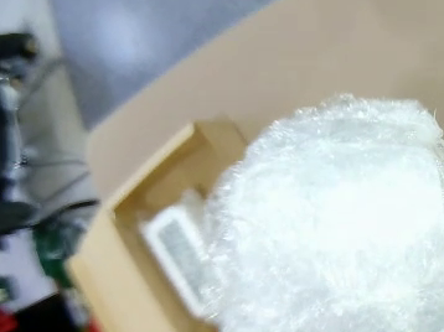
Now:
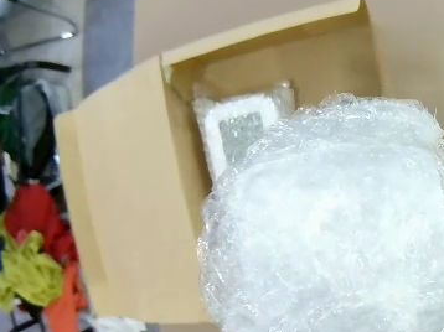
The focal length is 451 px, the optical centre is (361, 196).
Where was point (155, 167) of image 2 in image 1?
[129, 278]
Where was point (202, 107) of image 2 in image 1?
[144, 227]
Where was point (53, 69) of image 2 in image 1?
[84, 206]
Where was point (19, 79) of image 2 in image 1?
[60, 224]
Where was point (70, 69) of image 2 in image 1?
[97, 202]
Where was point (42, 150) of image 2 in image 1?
hidden
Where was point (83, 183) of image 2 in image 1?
[100, 301]
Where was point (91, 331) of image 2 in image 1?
out of view
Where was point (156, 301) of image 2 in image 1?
out of view
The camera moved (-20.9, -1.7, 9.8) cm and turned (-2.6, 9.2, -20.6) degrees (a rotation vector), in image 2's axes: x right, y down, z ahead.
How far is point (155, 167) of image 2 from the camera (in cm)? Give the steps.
Same point in image 1: (129, 278)
Lens distortion: too large to triangulate
Depth ≈ 36.9 cm
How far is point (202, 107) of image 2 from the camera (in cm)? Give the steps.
Same point in image 1: (144, 227)
Lens distortion: too large to triangulate
Depth ≈ 38.2 cm
